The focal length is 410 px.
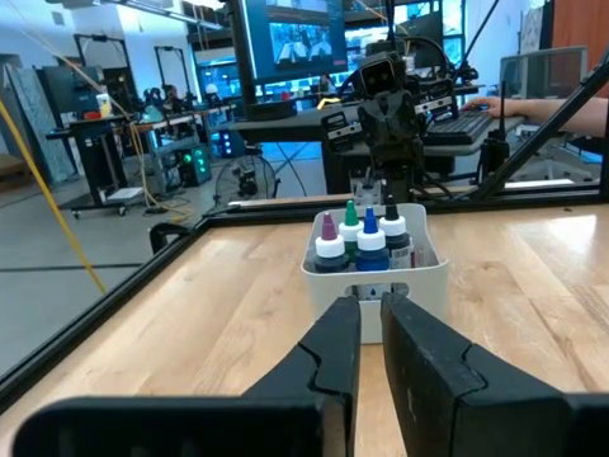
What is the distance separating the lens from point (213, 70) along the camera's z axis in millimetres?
5019

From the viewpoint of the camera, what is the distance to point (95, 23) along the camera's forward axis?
4942 millimetres

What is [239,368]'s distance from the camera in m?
0.39

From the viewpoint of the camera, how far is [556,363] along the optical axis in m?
0.34

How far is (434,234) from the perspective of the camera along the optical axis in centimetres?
64.7

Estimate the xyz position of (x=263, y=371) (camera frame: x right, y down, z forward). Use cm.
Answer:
(-3.8, 13.4, 38.6)

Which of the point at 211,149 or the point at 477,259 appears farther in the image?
the point at 211,149

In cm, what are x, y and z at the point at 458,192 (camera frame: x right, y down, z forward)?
(29.4, -6.9, 76.7)

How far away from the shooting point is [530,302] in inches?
16.81

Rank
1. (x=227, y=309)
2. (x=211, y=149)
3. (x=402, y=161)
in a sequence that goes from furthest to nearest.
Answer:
1. (x=211, y=149)
2. (x=402, y=161)
3. (x=227, y=309)

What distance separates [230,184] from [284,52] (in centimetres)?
237.0

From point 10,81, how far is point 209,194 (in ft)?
8.19

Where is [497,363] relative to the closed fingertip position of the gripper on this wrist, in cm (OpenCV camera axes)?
(1.5, 0.2, -4.4)

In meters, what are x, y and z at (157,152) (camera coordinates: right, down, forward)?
(-1.470, -0.761, 4.238)

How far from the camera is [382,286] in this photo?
1.192ft

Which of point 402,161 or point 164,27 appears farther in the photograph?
point 164,27

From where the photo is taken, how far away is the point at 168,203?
4093 millimetres

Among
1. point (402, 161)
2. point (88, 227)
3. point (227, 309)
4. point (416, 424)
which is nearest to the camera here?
point (416, 424)

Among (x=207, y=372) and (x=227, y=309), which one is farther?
(x=227, y=309)

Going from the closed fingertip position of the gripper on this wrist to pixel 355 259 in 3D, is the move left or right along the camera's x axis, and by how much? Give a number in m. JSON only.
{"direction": "right", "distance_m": 0.034}

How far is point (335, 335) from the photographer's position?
0.255ft

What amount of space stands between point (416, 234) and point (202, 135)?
458.7 cm

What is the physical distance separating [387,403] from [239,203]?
2.103 ft

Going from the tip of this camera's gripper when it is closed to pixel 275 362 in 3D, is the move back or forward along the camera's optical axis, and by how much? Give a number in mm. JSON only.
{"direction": "forward", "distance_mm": 287}

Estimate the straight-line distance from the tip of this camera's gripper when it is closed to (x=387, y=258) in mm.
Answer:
290

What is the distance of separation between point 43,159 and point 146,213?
5.275 feet

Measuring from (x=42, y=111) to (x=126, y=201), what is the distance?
60.87 inches
